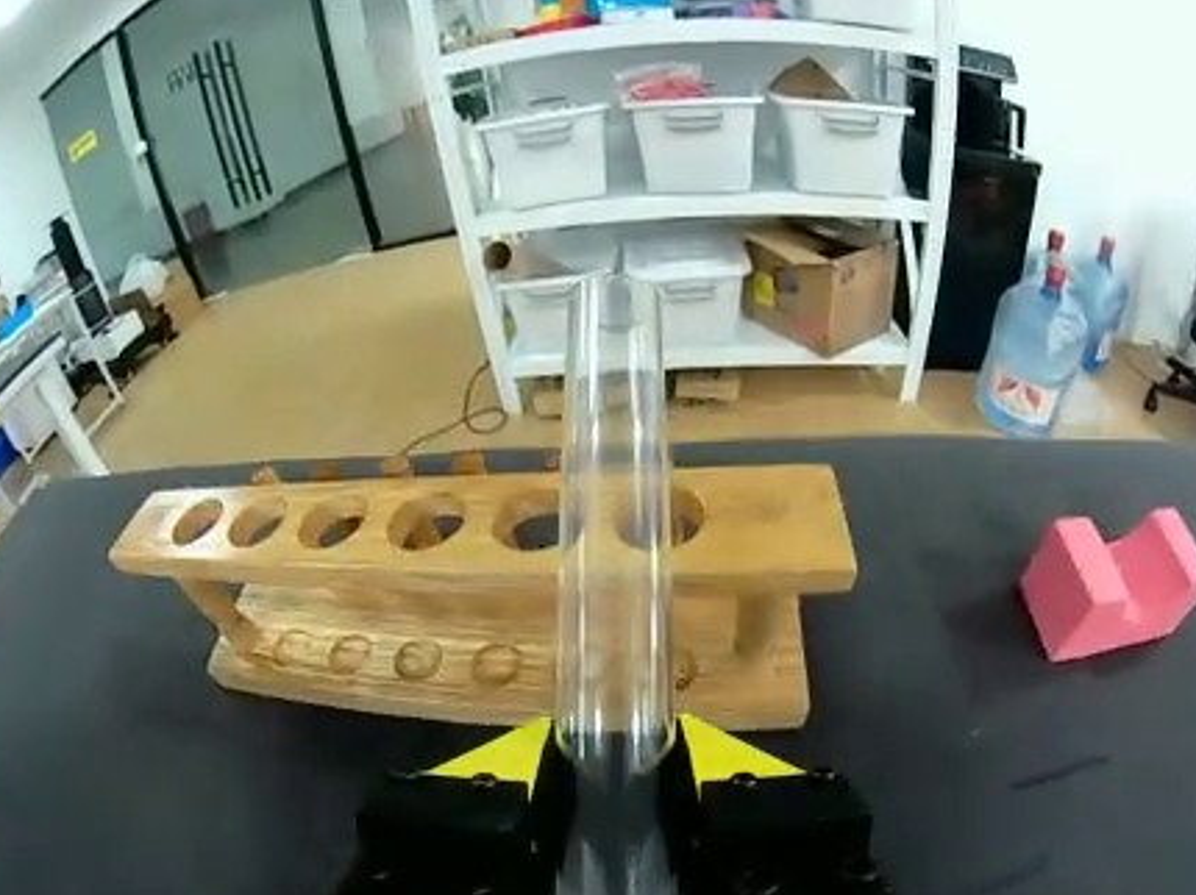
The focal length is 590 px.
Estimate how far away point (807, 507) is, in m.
0.14
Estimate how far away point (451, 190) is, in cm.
118.0
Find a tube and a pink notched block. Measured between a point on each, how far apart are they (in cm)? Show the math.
Tube: at (613, 610), depth: about 10.2 cm
Pink notched block: at (1097, 596), depth: about 15.8 cm
Offset in the image plane: about 16.6 cm
Depth offset = 15.8 - 10.2 = 5.6 cm
Total distance = sqrt(offset in the image plane^2 + depth offset^2) = sqrt(16.6^2 + 5.6^2) = 17.5 cm
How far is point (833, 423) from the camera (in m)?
1.48
